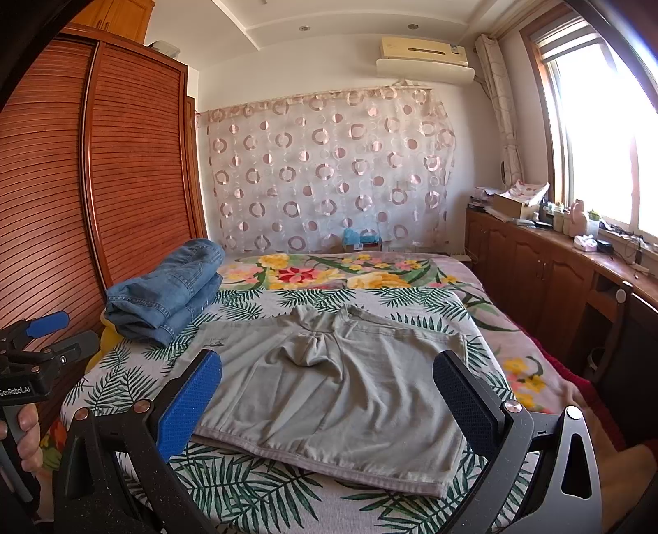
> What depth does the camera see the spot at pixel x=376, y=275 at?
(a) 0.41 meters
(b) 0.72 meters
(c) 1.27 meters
c
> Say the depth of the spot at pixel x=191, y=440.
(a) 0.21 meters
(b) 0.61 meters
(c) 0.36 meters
a
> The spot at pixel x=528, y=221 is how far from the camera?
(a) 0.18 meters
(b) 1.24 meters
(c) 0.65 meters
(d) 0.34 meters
b
